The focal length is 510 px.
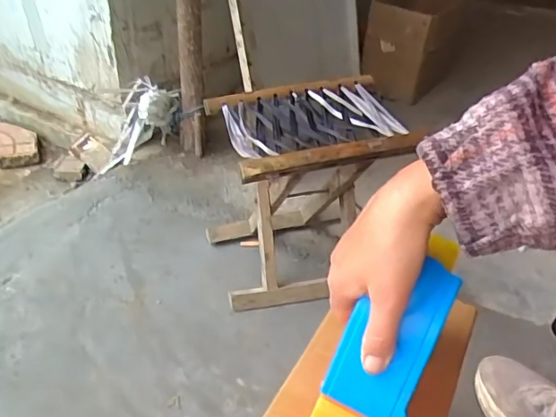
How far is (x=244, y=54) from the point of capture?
2.955 feet

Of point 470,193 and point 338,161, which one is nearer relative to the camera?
point 470,193

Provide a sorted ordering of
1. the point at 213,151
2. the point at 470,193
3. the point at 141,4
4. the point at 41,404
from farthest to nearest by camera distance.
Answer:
the point at 213,151 → the point at 141,4 → the point at 41,404 → the point at 470,193

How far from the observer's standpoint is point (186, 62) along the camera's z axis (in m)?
1.030

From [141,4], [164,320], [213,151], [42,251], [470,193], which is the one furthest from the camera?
[213,151]

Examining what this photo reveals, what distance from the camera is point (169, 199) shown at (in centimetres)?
101.3

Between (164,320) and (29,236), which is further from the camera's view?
(29,236)

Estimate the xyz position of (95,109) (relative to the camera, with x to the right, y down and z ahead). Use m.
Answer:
(-0.420, -0.227, 1.162)

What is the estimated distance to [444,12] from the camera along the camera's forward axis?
50.77 inches

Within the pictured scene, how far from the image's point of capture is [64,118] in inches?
48.38

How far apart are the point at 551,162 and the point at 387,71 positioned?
3.725 feet

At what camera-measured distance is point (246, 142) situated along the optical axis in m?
0.724

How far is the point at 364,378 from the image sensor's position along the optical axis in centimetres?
36.6

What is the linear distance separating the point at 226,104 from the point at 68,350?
422mm

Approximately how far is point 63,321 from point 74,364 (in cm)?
8.4

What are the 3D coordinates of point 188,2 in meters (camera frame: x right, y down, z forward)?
(-0.165, -0.379, 0.936)

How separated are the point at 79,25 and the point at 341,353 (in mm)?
929

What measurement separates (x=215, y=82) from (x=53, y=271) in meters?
0.667

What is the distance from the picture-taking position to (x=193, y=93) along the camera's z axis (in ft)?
3.437

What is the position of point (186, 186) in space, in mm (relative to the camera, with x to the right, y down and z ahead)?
(-188, -45, 1048)

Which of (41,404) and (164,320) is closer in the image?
(41,404)

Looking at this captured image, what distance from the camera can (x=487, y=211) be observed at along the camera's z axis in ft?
1.046

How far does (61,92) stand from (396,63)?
0.838 metres
